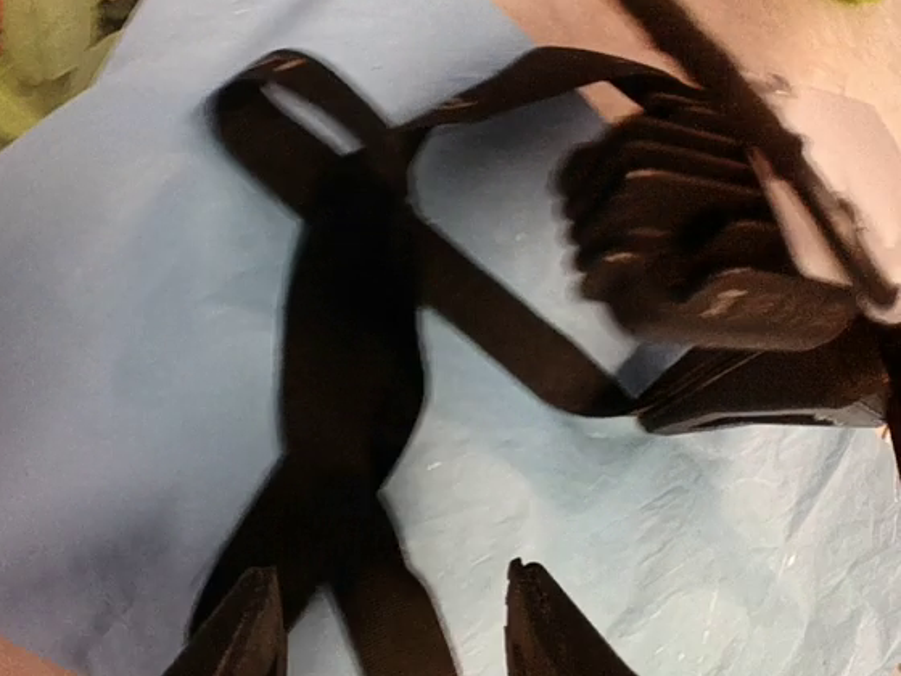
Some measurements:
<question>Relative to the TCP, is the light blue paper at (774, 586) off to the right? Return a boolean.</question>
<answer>True</answer>
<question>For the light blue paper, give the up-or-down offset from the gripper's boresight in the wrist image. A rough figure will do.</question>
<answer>Down: 4 inches</answer>
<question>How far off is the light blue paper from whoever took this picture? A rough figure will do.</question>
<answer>7 inches</answer>
